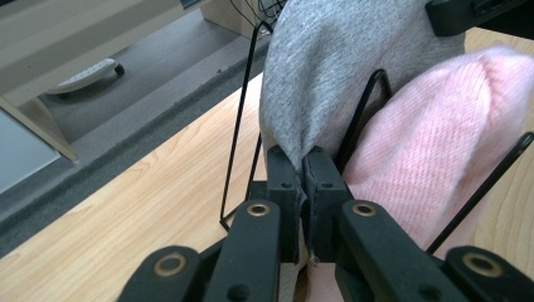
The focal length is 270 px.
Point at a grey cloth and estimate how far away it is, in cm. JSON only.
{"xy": [341, 38], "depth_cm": 9.9}
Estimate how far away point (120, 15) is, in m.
1.083
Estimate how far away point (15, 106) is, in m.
1.006
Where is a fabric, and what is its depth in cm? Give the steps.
Location: (438, 139)
Edge pixels: (400, 91), (492, 169)
Size in the image = √((492 - 400)² + (169 - 91)²) = 121 px
True size ≈ 4.4 cm
Depth = focal length · true size / size in the image = 270 · 4.4 / 121 = 9.8 cm
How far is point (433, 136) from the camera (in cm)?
9.7
